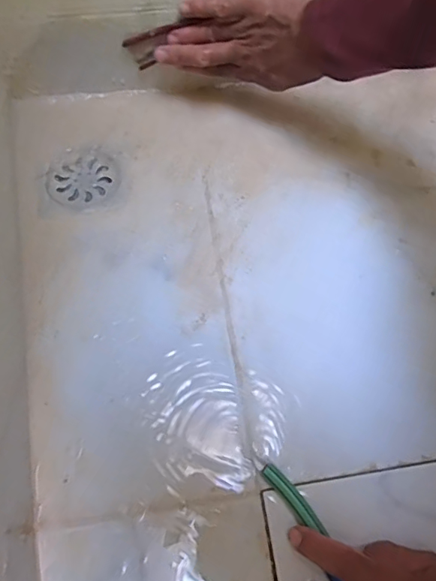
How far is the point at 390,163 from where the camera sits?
53.7cm

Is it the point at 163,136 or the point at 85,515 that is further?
the point at 163,136

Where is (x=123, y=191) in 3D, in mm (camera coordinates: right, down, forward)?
(-102, -107, 515)

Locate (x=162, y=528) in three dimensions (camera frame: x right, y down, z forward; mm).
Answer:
(-44, 188, 383)

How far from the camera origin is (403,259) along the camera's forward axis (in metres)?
0.49

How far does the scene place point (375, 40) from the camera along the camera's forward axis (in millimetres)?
370

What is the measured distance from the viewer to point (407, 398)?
0.44 m

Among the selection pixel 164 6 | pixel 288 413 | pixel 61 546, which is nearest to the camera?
pixel 61 546

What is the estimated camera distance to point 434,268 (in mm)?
487

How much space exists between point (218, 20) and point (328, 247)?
25.2 centimetres

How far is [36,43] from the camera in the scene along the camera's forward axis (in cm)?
49.7

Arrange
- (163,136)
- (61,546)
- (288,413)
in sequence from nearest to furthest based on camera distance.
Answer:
(61,546), (288,413), (163,136)

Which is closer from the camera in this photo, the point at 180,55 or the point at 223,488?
the point at 223,488

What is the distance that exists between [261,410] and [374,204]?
0.840ft

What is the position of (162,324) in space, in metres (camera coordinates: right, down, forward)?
(-0.052, 0.032, 0.451)

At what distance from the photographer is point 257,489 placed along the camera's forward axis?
397 millimetres

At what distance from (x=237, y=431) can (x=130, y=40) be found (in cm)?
40.9

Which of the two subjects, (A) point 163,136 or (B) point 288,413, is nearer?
(B) point 288,413

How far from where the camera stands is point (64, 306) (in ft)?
1.48

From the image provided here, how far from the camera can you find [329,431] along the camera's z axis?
42.1 centimetres

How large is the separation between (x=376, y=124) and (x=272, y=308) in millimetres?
266

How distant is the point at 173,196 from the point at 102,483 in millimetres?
287
